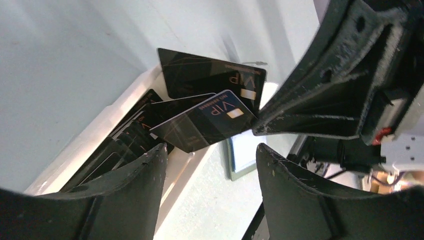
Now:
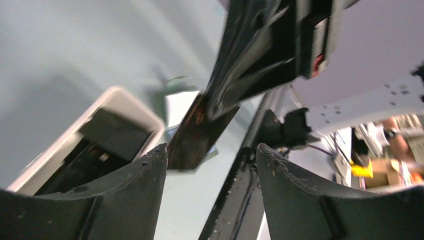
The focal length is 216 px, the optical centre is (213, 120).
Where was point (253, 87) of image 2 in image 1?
moved
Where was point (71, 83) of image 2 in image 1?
[128, 42]
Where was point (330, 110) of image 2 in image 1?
[420, 144]
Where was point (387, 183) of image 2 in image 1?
hidden
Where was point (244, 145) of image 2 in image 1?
[293, 152]
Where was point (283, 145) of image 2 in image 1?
[337, 164]
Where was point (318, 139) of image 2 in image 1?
[388, 172]
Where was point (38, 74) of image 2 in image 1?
[88, 20]
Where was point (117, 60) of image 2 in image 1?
[187, 20]
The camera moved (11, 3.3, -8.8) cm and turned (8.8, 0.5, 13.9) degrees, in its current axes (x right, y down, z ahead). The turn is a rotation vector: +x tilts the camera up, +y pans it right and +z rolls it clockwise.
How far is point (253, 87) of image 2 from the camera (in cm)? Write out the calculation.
In image 1: it moved, so can't triangulate
Depth ~ 17.7 cm
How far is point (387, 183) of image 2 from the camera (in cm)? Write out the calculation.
In image 1: hidden, so can't triangulate
Depth ~ 279.1 cm
